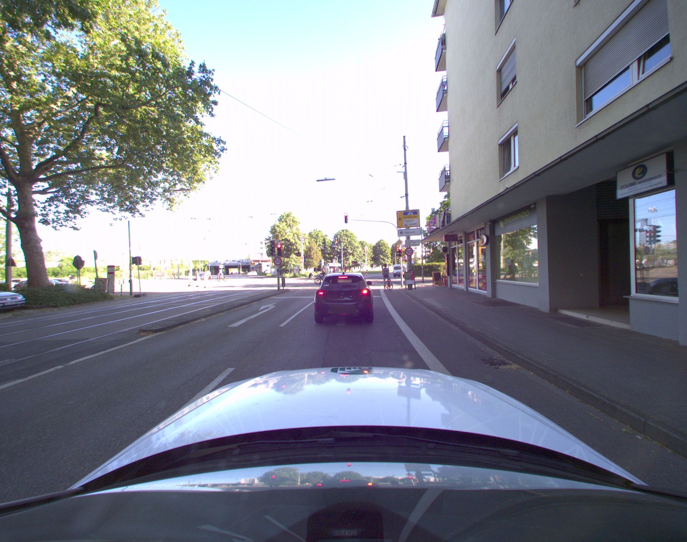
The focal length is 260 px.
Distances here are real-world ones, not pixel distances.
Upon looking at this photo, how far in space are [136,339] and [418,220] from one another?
621 inches

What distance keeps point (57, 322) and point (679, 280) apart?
1530 cm

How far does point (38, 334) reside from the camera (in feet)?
21.5

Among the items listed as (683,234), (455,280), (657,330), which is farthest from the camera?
(455,280)

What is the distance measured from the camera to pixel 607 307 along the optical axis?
6.76 metres

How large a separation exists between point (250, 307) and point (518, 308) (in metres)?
9.56

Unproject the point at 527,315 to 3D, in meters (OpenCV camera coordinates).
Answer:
(4.74, 1.20, 6.81)

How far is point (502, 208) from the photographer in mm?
8501

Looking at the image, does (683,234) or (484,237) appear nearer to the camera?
(683,234)

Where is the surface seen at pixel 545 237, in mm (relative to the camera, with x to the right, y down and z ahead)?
(5453, -883, 7100)

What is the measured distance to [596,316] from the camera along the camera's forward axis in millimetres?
5785

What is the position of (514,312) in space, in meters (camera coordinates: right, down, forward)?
(4.64, 1.20, 7.20)

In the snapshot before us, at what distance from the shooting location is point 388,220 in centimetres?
1796

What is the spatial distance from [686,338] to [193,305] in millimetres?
14715

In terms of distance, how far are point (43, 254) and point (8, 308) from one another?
471cm

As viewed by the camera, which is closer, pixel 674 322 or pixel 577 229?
pixel 674 322

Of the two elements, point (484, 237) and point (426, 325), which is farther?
point (484, 237)

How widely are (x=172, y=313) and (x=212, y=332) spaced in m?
4.37

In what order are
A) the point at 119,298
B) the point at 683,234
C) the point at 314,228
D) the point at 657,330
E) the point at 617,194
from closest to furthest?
1. the point at 683,234
2. the point at 657,330
3. the point at 617,194
4. the point at 119,298
5. the point at 314,228

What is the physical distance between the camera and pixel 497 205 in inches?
315

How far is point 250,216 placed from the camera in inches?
720

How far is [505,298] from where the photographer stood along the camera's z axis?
9760mm

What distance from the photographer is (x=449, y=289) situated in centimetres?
1478
